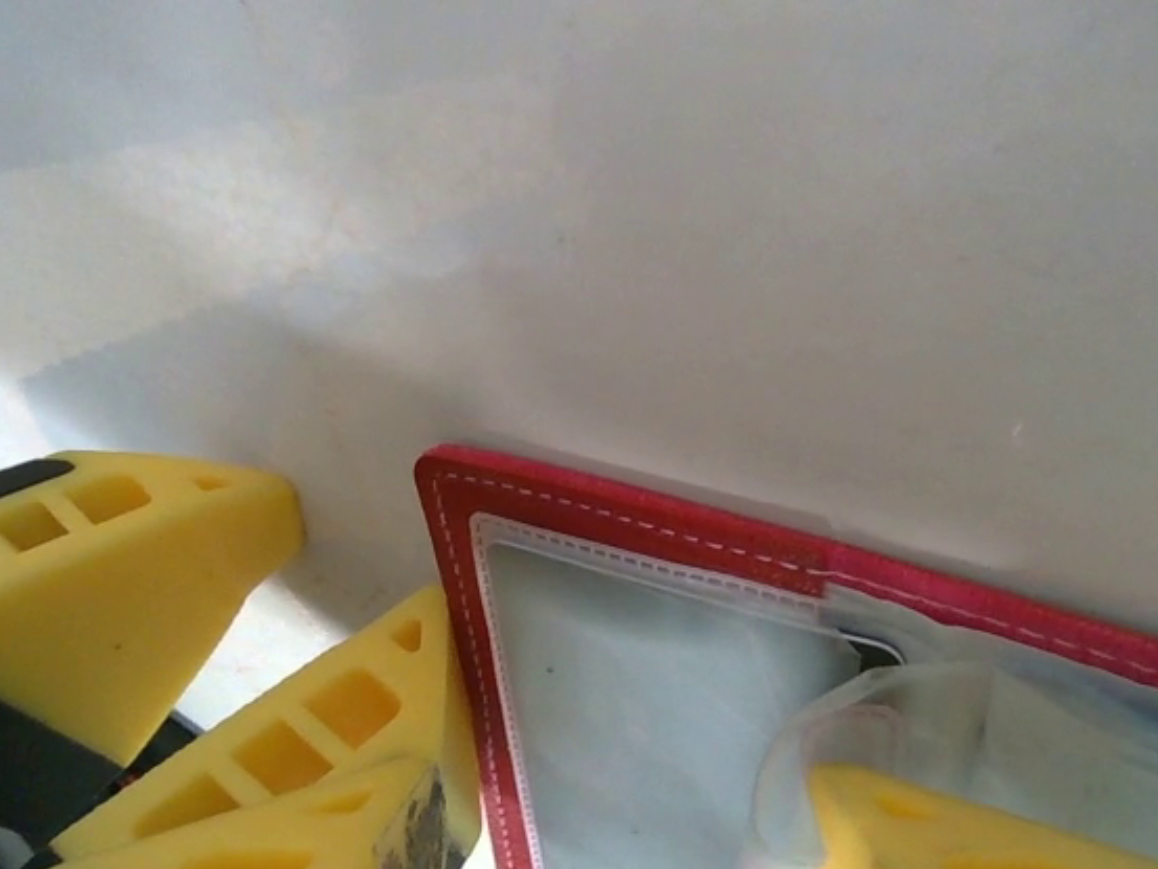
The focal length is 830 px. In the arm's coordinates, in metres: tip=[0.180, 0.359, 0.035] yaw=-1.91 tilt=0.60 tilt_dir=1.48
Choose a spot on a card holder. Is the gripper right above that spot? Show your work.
Card holder: pixel (666, 650)
Where the gripper would land: (690, 707)
Error right in the picture ≈ -0.004 m
Error up in the picture ≈ 0.008 m
Picture right, in the arm's axes = (cos(yaw), sin(yaw)) = (cos(-1.91), sin(-1.91)) = (-0.333, -0.943)
Picture up, in the arm's axes = (-sin(yaw), cos(yaw)) = (0.943, -0.333)
Move = error right · picture right + error up · picture up = -0.004 · (-0.333, -0.943) + 0.008 · (0.943, -0.333) = (0.009, 0.001) m
Goal = tip + move = (0.180, 0.359) + (0.009, 0.001) = (0.189, 0.360) m
Distance to move = √(0.009² + 0.001²) = 0.009 m
Lined up (within 0.02 m)? 0.009 < 0.02, so yes
